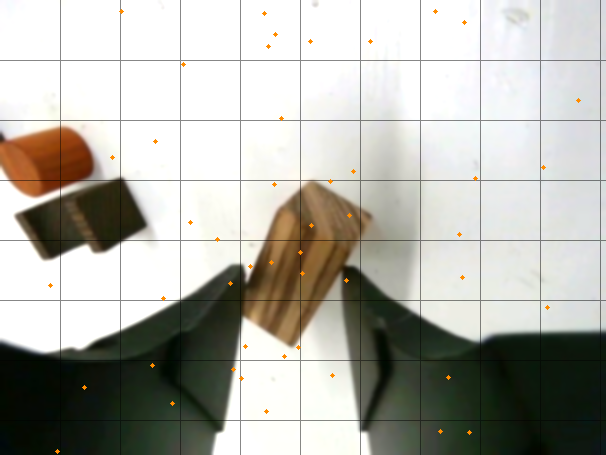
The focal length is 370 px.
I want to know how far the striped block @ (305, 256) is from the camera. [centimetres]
Depth: 13.0 centimeters.
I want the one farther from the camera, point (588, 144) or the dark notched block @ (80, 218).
Looks like the dark notched block @ (80, 218).
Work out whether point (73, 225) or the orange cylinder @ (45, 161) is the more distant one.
It's point (73, 225).
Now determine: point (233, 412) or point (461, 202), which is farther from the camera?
Point (233, 412) is the more distant one.
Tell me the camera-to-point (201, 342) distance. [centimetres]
Somewhere near 9.2 centimeters.
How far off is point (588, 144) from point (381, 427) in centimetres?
They're about 9.7 centimeters apart.
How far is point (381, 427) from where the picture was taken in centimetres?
Roughly 7.7 centimeters.
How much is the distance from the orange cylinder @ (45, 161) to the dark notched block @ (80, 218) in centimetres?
Around 3.2 centimeters.
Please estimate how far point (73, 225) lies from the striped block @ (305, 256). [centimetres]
My estimate is 15.0 centimeters.
